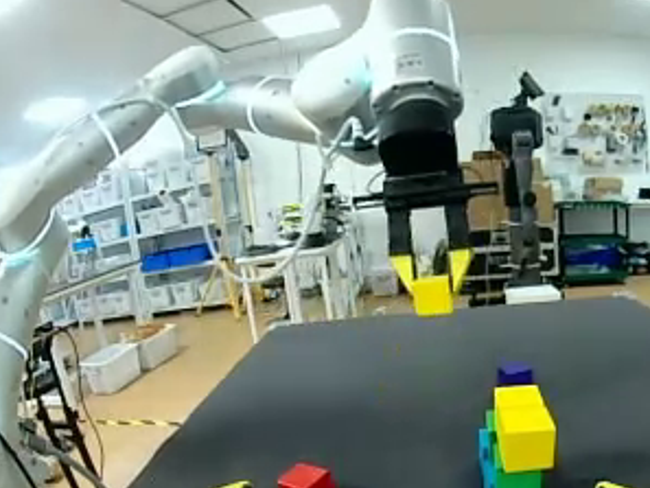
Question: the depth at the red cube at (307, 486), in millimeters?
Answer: I'd estimate 306 millimeters.

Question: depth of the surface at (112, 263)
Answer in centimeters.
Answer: 382.8 centimeters or so.

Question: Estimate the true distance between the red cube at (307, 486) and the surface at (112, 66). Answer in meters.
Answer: That's roughly 4.646 meters.

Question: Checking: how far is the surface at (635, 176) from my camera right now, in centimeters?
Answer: I'd say 394.6 centimeters.

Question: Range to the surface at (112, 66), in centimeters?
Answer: Its depth is about 395.6 centimeters.

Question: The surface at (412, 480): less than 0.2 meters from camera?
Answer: no

